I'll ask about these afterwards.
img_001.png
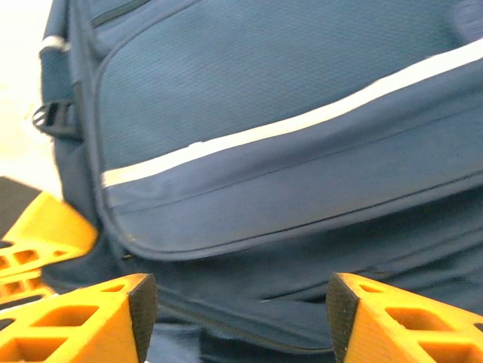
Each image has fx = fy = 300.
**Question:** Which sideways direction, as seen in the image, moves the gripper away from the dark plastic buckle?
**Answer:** right

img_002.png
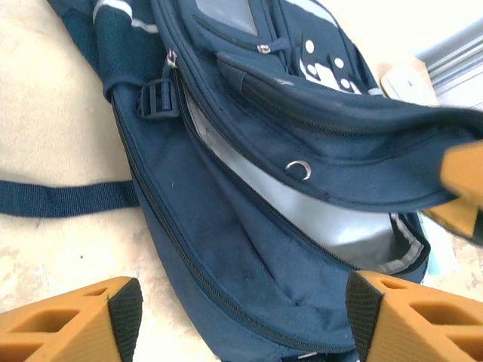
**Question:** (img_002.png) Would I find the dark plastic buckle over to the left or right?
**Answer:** left

